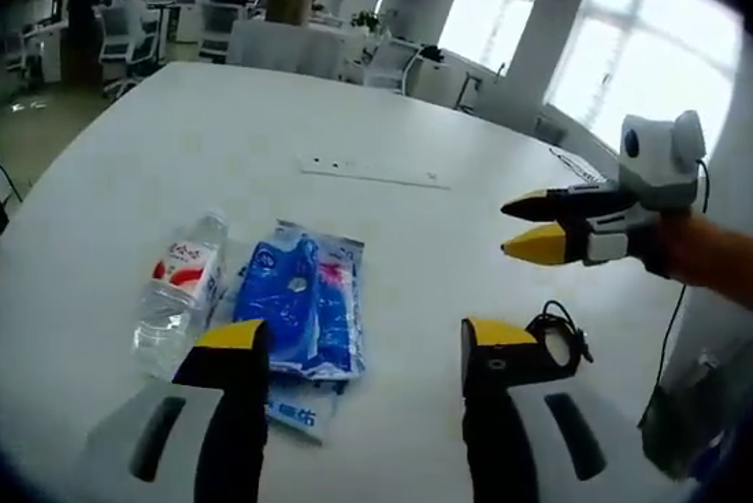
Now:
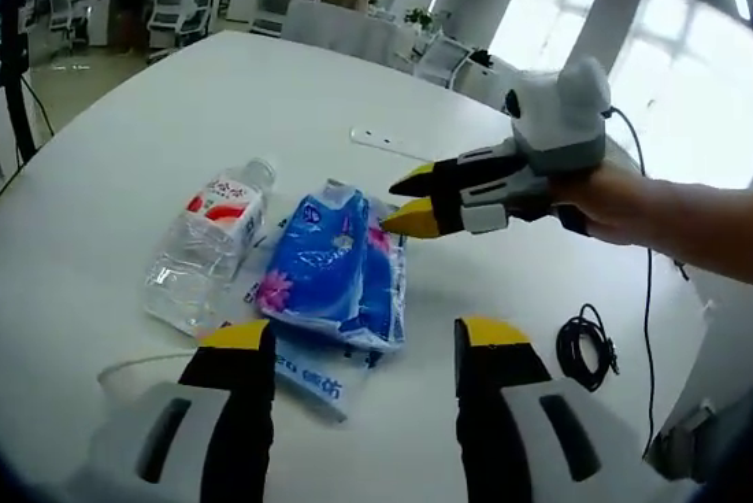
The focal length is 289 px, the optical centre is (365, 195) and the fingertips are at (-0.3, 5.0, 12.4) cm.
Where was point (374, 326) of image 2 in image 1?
[335, 359]
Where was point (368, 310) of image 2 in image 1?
[329, 344]
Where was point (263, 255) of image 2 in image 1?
[228, 306]
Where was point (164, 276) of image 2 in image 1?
[143, 340]
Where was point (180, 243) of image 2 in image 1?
[152, 310]
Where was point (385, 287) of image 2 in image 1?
[342, 321]
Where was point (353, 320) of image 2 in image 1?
[314, 358]
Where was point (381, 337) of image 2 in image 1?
[343, 368]
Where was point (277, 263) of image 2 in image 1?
[240, 312]
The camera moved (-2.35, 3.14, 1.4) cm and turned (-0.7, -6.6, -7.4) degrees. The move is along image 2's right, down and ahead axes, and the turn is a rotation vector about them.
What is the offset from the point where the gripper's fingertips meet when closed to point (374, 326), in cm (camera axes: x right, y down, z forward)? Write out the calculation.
In image 1: (335, 359)
Lens distortion: too large to triangulate
Depth ≈ 19.4 cm
Right of the camera ≈ 0.7 cm
Down from the camera ≈ 9.5 cm
From the fingertips = (right, down, depth) − fingertips = (0.7, 9.5, 19.4) − (-0.3, 5.0, 12.4) = (1.0, 4.5, 7.0) cm
Between the fingers? no
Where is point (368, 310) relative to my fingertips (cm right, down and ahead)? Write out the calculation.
In image 1: (329, 344)
Lens distortion: too large to triangulate
Depth ≈ 20.3 cm
Right of the camera ≈ 0.3 cm
Down from the camera ≈ 8.6 cm
From the fingertips = (right, down, depth) − fingertips = (0.3, 8.6, 20.3) − (-0.3, 5.0, 12.4) = (0.6, 3.6, 7.9) cm
Between the fingers? no
